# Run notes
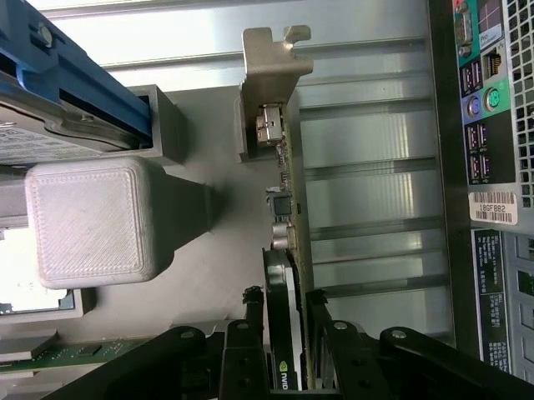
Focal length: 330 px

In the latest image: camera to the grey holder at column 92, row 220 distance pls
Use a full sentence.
The camera is separated from the grey holder at column 92, row 220 by 7.1 cm.

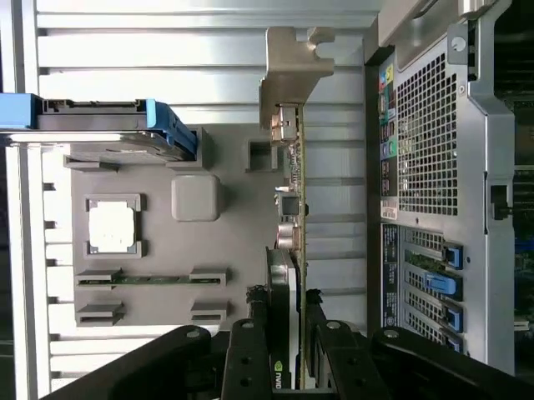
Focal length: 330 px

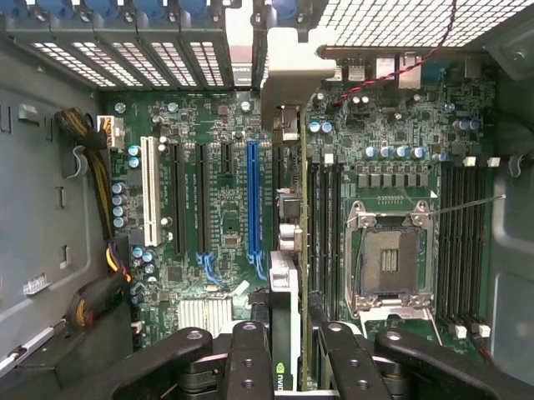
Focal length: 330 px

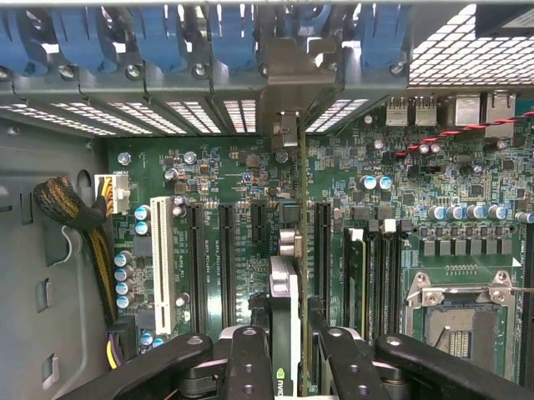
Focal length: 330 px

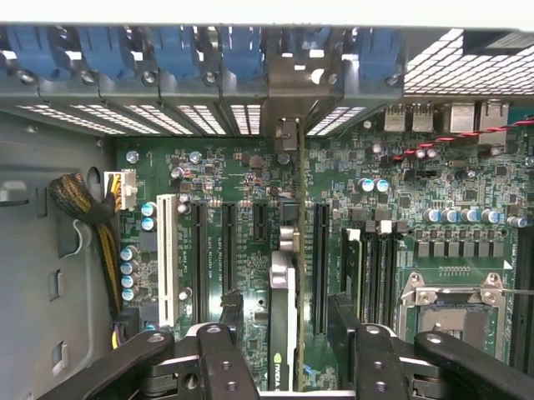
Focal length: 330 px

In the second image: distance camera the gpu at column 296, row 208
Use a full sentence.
Relative to the camera, the gpu at column 296, row 208 sits at a depth of 14.8 cm.

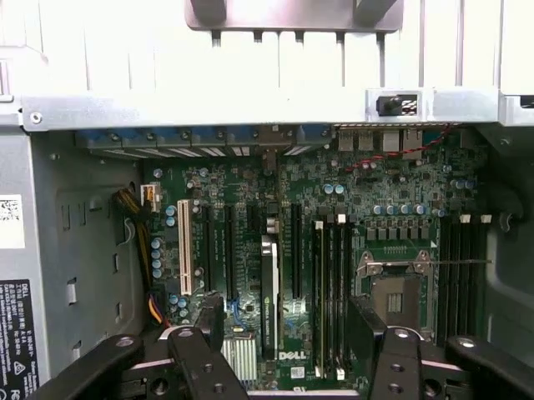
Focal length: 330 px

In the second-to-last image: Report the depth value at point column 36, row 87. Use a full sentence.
The image puts point column 36, row 87 at a depth of 10.8 cm.

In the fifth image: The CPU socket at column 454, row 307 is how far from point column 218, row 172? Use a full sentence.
The distance of point column 218, row 172 from the CPU socket at column 454, row 307 is about 18.9 cm.

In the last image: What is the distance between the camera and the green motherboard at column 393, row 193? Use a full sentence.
The z-distance from the camera to the green motherboard at column 393, row 193 is 30.9 cm.

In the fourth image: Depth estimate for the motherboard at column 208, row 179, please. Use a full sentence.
The range from the camera to the motherboard at column 208, row 179 is 21.0 cm.

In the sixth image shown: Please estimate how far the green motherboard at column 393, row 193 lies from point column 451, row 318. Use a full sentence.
The segment joining the green motherboard at column 393, row 193 and point column 451, row 318 has a length of 13.9 cm.

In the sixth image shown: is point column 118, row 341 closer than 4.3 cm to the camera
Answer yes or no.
No.

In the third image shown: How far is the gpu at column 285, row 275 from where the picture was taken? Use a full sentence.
Relative to the camera, the gpu at column 285, row 275 sits at a depth of 13.6 cm.

